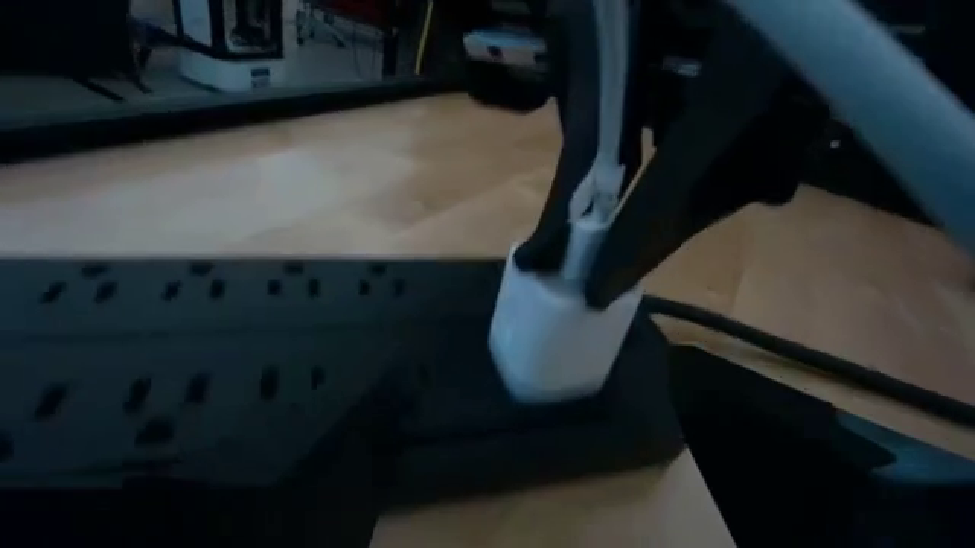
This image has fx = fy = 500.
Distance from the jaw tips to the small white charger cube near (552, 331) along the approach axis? 4.7 cm
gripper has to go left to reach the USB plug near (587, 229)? No
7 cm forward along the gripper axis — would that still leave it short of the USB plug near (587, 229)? No
